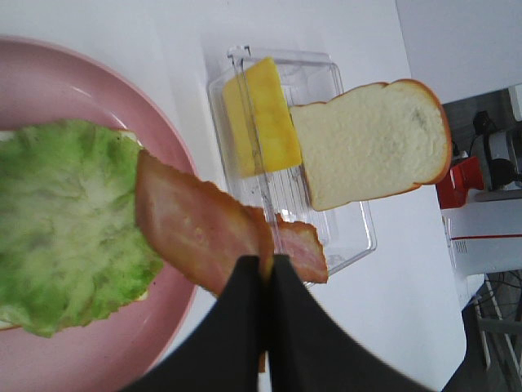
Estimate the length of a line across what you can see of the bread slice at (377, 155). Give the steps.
True size ≈ 9.9 cm
Opposite edges: (362, 87), (386, 195)
Size in the image = sqrt((386 - 362)^2 + (195 - 87)^2) = 111 px
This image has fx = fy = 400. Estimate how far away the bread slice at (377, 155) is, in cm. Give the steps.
Depth = focal length * true size / size in the image = 400 * 9.9 / 111 = 35.7 cm
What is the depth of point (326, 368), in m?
0.07
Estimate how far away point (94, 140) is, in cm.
23.6
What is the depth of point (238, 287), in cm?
9.6
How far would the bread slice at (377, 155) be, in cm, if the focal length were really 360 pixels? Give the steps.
Depth = focal length * true size / size in the image = 360 * 9.9 / 111 = 32.1 cm
